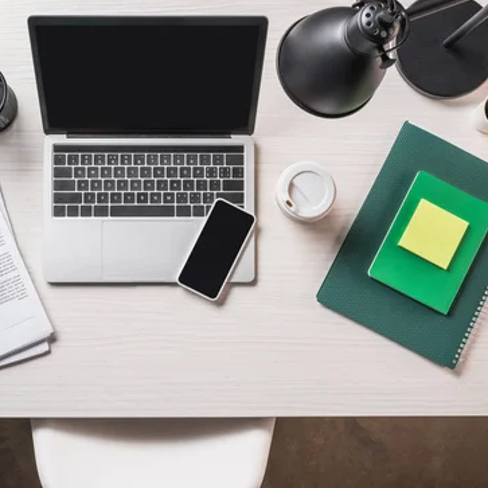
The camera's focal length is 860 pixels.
How wide is the laptop located at x=144, y=137 from the gripper's point of view (m)? Roughly is fine. Answer in JSON.
Answer: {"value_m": 0.3}
What's the camera's distance to the laptop keyboard located at x=145, y=180 (m)? Roughly is fine. Answer in JSON.
Answer: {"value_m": 1.2}
Quick one: is the smartphone located at x=217, y=249 under 0.15 metres wide? Answer in JSON.
Answer: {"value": true}
Guess the length of the laptop keyboard located at x=145, y=180. (Unit: m) Roughly is fine. Answer in JSON.
Answer: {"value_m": 0.3}
I need the actual distance from the smartphone located at x=217, y=249 to the laptop located at x=144, y=137, not the on-screen one. (Unit: m) Roughly is fine. Answer in JSON.
Answer: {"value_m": 0.2}
What's the distance to the smartphone located at x=217, y=249 from the camera position (m)? Roughly is fine. Answer in JSON.
Answer: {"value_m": 1.2}
Find the depth of the green spiral notebook located at x=378, y=222. (Unit: m) Roughly is fine. Answer in JSON.
Answer: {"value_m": 1.2}
For this image, determine the depth of the laptop located at x=144, y=137. (Unit: m) Roughly is fine. Answer in JSON.
Answer: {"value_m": 1.2}
